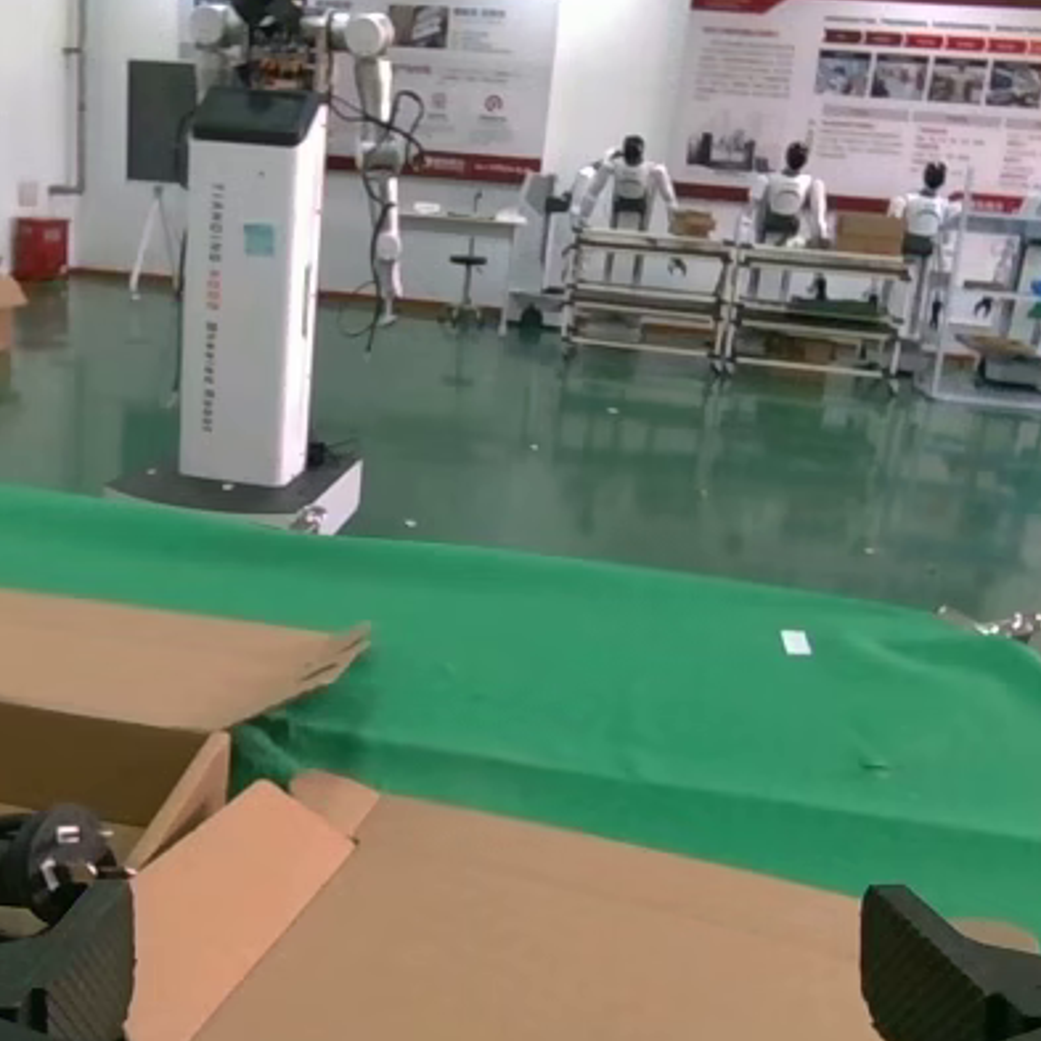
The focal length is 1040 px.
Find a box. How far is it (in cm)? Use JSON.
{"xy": [864, 234], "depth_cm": 560.1}
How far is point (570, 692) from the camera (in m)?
0.61
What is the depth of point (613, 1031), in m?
0.35
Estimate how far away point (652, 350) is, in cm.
603.0
